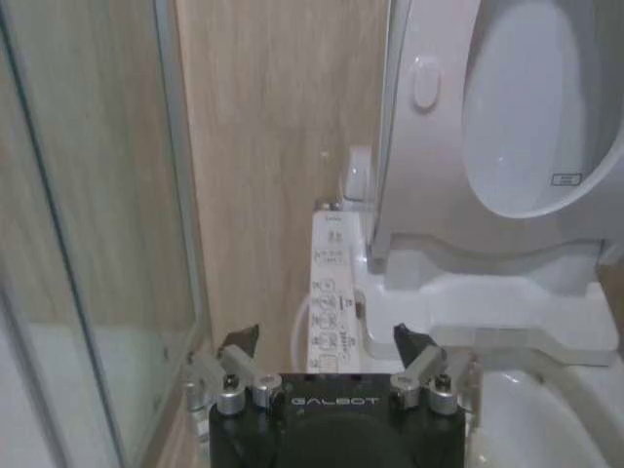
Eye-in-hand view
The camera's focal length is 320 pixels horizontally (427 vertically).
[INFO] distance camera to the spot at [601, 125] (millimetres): 459
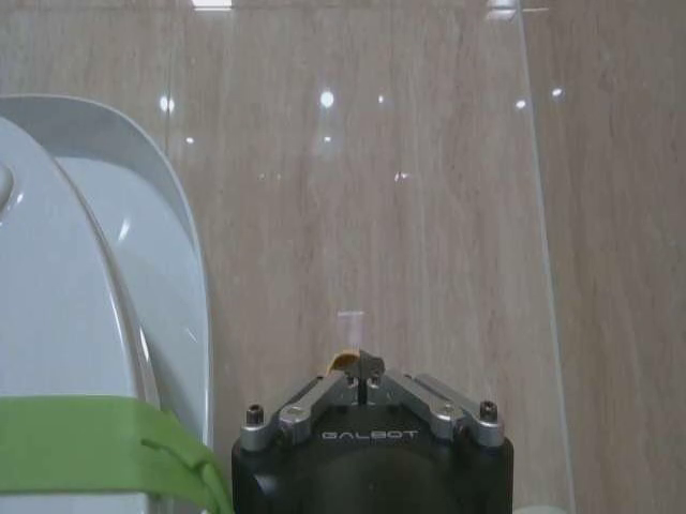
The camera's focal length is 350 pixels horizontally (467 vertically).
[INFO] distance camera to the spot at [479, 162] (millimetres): 515
